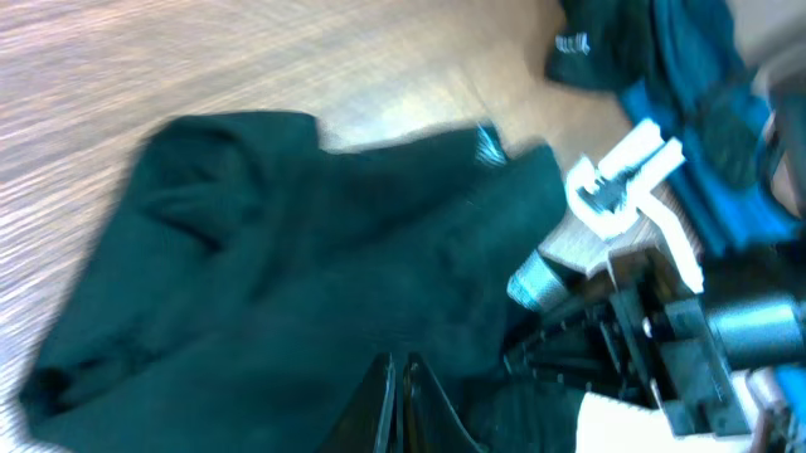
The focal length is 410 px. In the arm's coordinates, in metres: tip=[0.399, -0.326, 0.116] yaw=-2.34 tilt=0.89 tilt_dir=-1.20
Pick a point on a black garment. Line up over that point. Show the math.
Black garment: pixel (292, 259)
Where the gripper would land: (287, 368)
Offset right in the picture ≈ -0.003 m
Offset up in the picture ≈ 0.054 m
Picture right, in the arm's axes = (cos(yaw), sin(yaw)) = (cos(-2.34), sin(-2.34)) = (-0.696, -0.718)
Picture up, in the arm's axes = (-sin(yaw), cos(yaw)) = (0.718, -0.696)
Move = offset right × picture right + offset up × picture up = -0.003 × (-0.696, -0.718) + 0.054 × (0.718, -0.696) = (0.041, -0.035) m
Target = tip + move = (0.399, -0.326) + (0.041, -0.035) = (0.440, -0.361) m
Length of the move = √(0.041² + (-0.035)²) = 0.054 m
Already lined up (within 0.02 m)? 0.054 ≥ 0.02, so no
